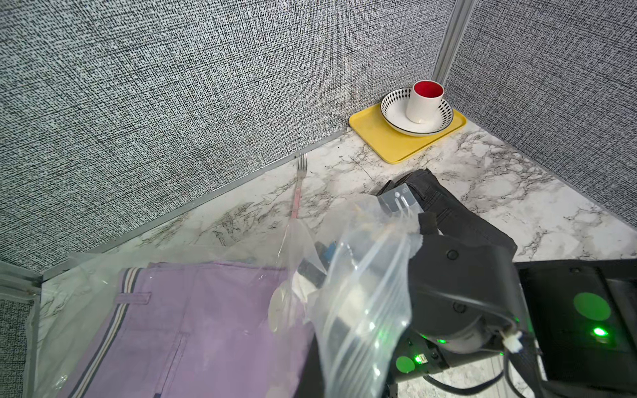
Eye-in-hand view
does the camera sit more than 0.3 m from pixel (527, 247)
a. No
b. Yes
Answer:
b
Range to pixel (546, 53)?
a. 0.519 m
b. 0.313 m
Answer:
a
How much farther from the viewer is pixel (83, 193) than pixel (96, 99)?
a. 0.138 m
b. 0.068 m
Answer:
b
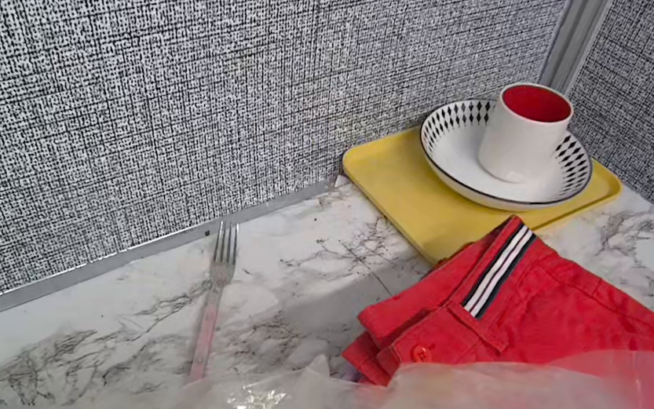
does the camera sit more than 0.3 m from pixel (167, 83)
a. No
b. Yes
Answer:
b
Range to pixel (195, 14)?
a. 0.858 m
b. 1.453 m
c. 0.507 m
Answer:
c
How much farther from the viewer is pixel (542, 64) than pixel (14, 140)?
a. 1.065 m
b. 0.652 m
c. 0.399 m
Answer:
c
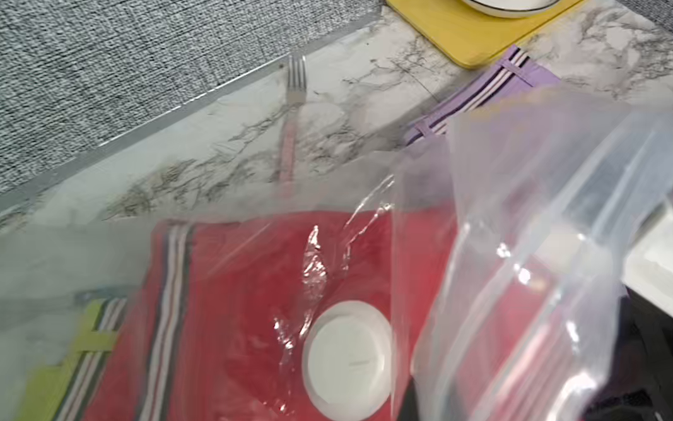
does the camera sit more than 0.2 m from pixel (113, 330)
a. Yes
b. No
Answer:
a
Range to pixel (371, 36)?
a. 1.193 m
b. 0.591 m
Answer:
b
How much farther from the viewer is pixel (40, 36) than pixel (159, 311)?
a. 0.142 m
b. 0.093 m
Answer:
a
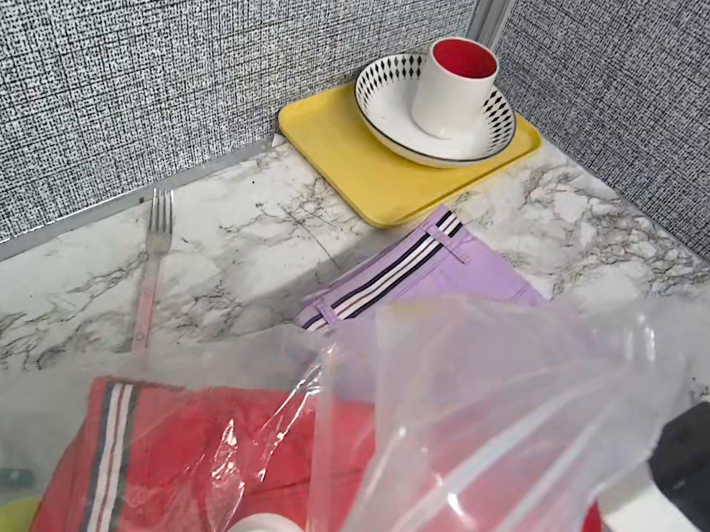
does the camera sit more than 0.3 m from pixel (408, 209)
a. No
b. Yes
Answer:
b
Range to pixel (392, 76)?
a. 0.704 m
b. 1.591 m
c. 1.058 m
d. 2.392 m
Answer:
a
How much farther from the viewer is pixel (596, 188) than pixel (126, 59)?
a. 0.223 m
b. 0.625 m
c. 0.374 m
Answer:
a
